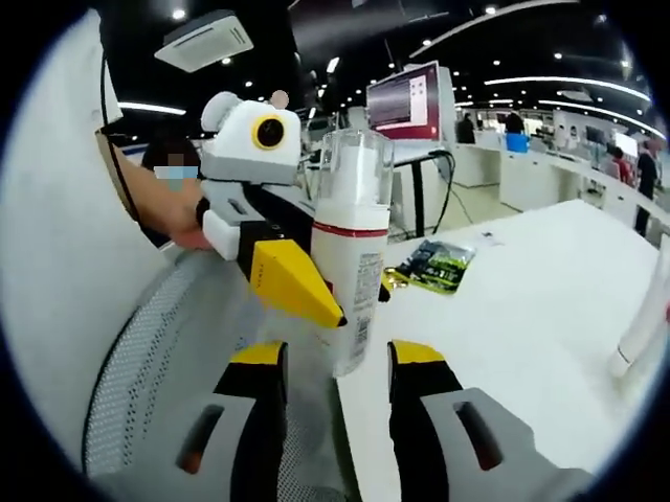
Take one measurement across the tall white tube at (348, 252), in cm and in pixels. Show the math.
Actual span ≈ 3.0 cm
Opposite edges: (311, 248), (382, 256)
Apparent span = sqrt((382 - 311)^2 + (256 - 248)^2) = 71 px
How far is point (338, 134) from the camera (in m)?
0.083
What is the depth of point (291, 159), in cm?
16.6
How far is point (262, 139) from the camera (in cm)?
13.9
